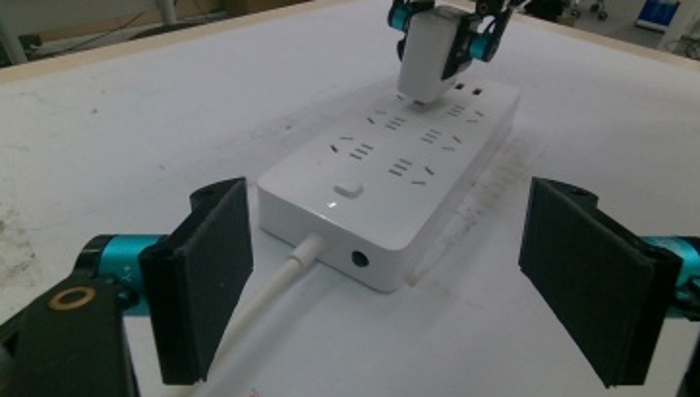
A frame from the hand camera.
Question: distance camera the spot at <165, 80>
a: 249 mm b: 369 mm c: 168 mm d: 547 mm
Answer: b

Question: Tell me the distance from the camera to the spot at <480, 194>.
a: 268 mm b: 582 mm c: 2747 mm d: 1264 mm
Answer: a

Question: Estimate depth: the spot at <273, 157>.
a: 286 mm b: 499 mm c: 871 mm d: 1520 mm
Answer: a

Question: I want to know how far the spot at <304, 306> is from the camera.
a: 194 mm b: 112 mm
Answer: a

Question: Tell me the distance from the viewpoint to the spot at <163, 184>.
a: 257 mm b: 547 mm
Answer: a

